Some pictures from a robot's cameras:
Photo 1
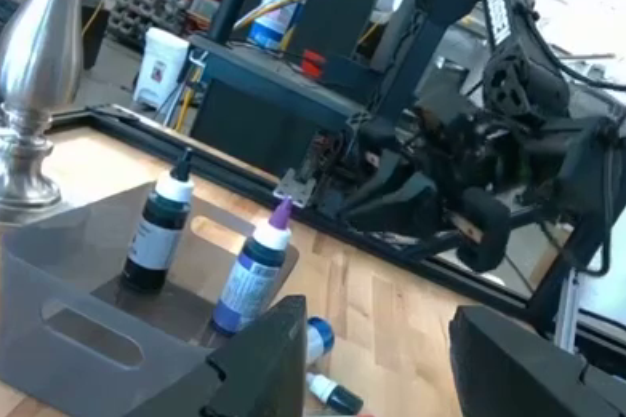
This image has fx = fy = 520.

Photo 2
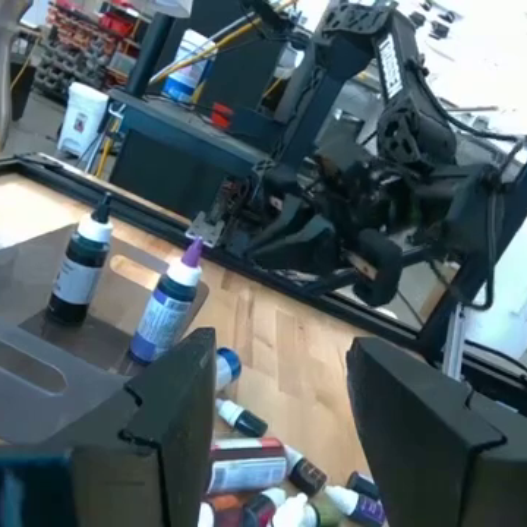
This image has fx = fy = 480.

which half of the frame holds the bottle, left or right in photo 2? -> Left.
